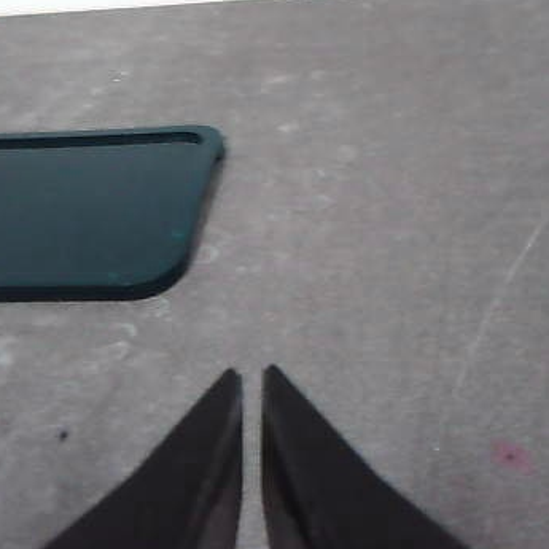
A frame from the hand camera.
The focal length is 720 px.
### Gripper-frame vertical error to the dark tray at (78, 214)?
Down: 0.067 meters

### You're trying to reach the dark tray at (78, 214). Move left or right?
Left

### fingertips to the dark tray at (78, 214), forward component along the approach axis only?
Approximately 0.262 meters

